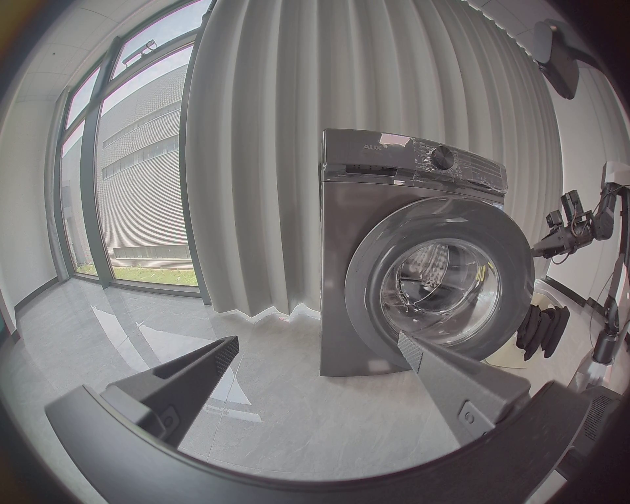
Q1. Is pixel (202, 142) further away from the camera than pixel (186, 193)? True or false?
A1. false

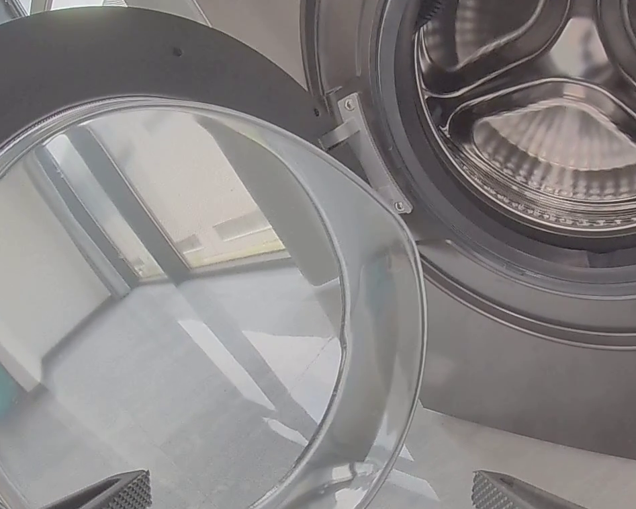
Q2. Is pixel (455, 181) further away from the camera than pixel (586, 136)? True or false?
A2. false

